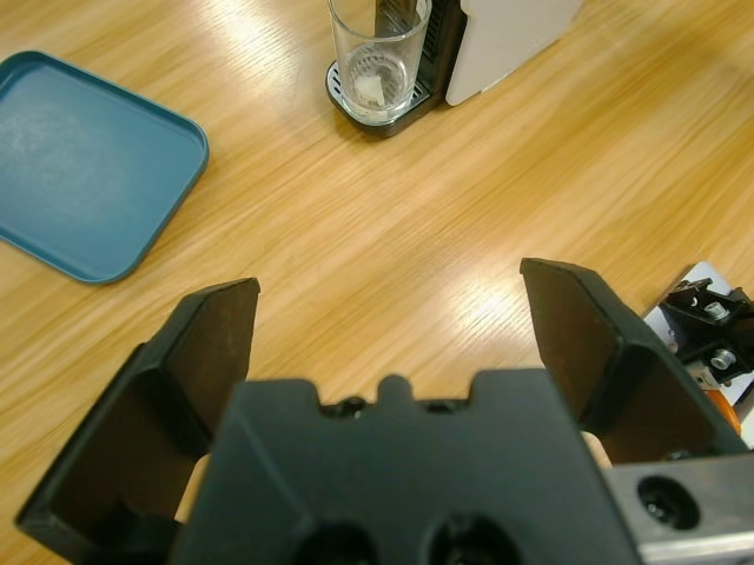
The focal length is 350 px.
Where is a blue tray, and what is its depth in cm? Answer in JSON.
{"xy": [81, 165], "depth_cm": 31.2}
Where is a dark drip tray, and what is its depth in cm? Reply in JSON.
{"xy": [383, 127], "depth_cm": 32.1}
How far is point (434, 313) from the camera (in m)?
0.313
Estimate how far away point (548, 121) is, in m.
0.361
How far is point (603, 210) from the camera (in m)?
0.346
